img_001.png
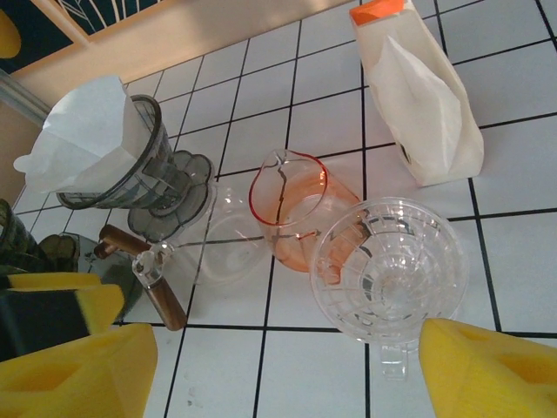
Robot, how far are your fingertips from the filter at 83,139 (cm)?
24.0cm
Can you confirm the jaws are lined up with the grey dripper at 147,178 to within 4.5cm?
no
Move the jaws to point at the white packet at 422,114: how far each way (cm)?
12.0cm to the right and 1.8cm up
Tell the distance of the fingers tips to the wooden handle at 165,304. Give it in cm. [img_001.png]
26.2cm
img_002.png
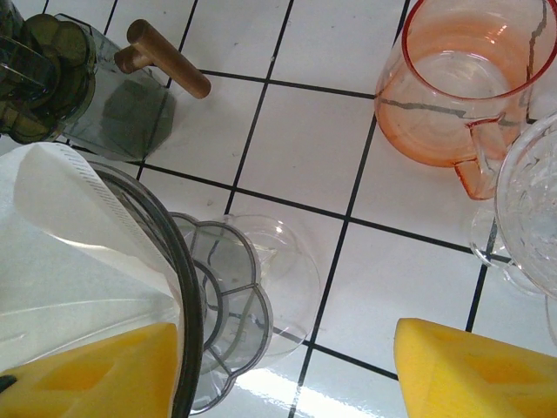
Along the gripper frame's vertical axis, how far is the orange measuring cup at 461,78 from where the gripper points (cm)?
4.8cm up
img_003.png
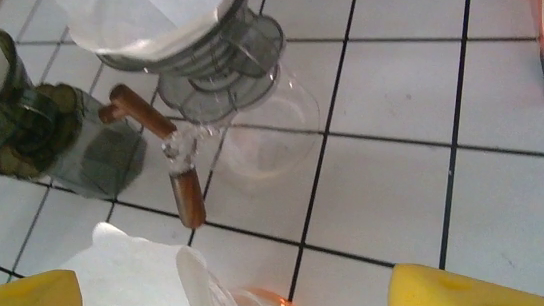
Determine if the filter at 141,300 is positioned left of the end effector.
yes
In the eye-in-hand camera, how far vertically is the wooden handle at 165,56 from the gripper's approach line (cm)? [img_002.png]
6.3cm up
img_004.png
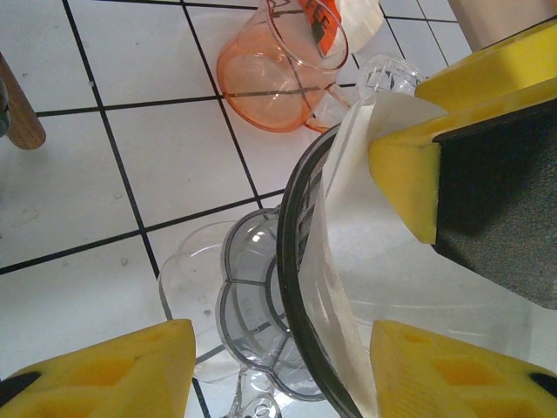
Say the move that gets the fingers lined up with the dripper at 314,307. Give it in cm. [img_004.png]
0.9cm to the right and 0.7cm up
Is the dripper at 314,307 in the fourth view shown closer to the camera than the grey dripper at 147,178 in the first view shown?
yes
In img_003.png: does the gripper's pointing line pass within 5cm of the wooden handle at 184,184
no
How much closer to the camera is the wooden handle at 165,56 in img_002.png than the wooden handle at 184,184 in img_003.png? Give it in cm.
4.1cm
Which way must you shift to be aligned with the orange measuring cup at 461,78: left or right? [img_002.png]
right
